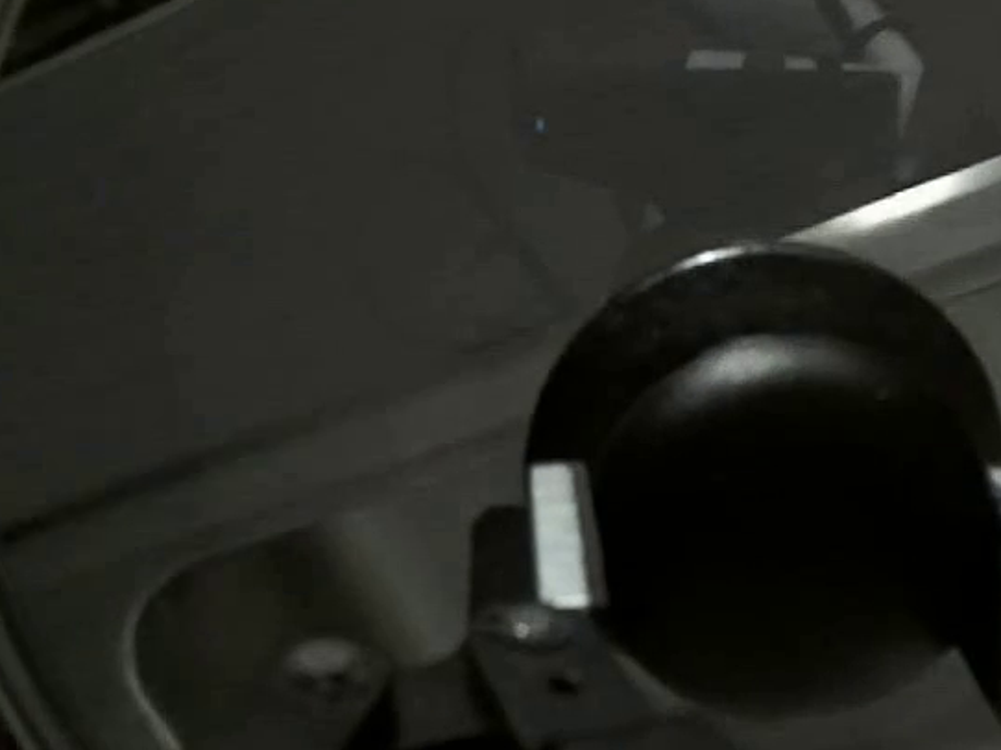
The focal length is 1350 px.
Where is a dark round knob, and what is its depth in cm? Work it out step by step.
Location: (769, 401)
Endpoints: (686, 262), (884, 691)
Span in the image = √((884 − 686)² + (691 − 262)²) = 472 px
Real span ≈ 5.6 cm
Depth = focal length × real span ÷ span in the image = 1350 × 5.6 ÷ 472 = 16.0 cm
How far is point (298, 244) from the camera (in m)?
0.377
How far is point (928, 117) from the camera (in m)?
0.346
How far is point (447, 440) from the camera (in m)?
0.403
